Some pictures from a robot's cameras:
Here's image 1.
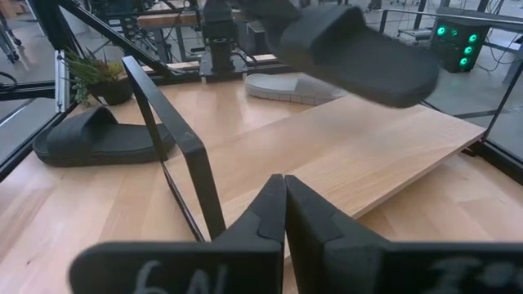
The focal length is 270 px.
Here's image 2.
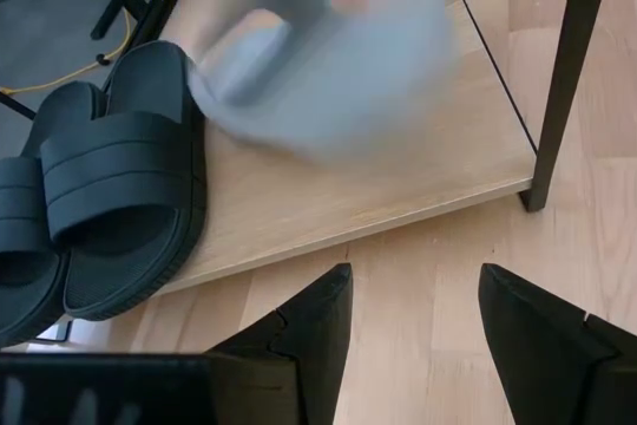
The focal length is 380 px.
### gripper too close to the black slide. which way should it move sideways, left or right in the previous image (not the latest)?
right

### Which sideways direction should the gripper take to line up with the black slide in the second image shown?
left

